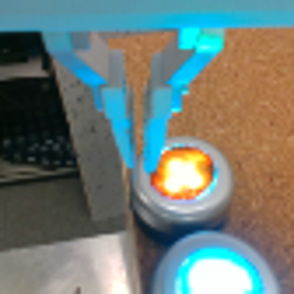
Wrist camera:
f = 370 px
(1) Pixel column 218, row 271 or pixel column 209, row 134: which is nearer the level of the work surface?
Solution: pixel column 209, row 134
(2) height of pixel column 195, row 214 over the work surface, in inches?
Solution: 1.4
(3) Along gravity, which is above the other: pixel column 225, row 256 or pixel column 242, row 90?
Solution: pixel column 225, row 256
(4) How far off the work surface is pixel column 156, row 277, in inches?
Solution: 1.4
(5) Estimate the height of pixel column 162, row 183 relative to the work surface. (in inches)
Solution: 1.6
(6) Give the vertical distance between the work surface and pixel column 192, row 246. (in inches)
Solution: 1.6
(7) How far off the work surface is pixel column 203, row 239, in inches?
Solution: 1.6
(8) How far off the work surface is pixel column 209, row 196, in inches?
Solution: 1.5
